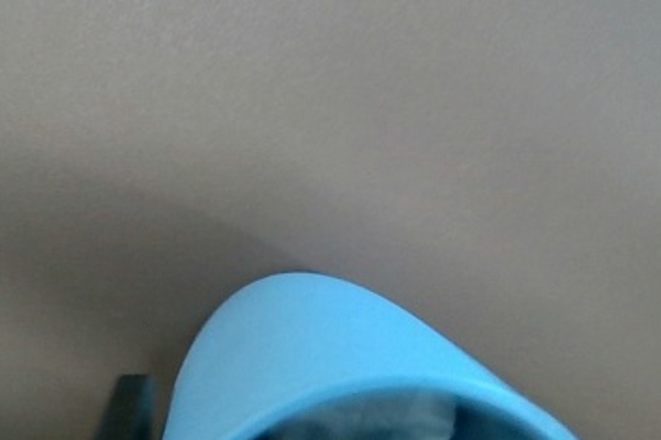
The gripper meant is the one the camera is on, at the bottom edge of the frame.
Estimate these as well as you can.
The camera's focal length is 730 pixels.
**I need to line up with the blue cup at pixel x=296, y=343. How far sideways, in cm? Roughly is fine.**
2 cm to the right.

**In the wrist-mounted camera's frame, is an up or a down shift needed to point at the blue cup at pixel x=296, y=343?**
Up.

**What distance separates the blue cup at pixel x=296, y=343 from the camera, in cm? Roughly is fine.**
15 cm.

